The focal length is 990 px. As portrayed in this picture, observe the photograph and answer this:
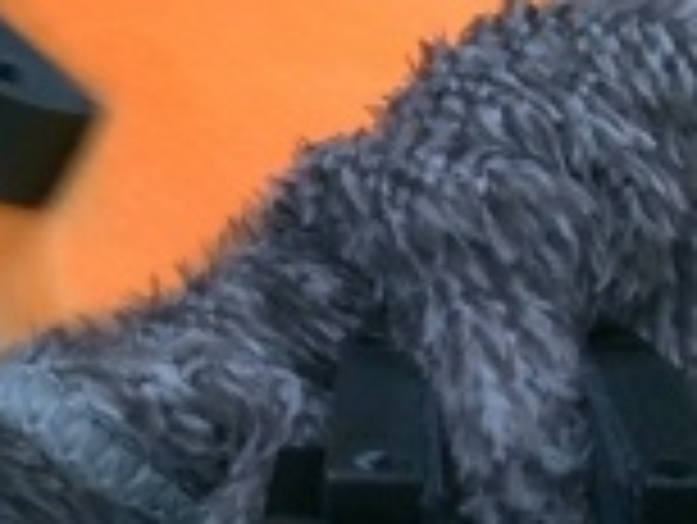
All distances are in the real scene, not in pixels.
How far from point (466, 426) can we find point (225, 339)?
0.026m

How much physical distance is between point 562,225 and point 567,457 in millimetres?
20

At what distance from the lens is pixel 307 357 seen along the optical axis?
91mm

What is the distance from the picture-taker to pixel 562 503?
78 mm

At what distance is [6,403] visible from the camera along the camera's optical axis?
0.312 ft

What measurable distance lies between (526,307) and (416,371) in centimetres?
1.1

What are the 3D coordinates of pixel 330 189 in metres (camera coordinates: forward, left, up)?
(0.090, 0.002, 0.006)

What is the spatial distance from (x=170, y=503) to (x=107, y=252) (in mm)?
30

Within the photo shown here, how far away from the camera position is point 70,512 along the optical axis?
0.098 metres

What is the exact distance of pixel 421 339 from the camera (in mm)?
85

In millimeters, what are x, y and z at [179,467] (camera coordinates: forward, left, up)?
(90, 15, -19)

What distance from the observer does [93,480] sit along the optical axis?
92 mm

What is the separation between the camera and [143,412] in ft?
0.298

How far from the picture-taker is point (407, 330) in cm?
8.6

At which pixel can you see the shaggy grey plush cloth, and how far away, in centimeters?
[517, 234], 8.4 centimeters
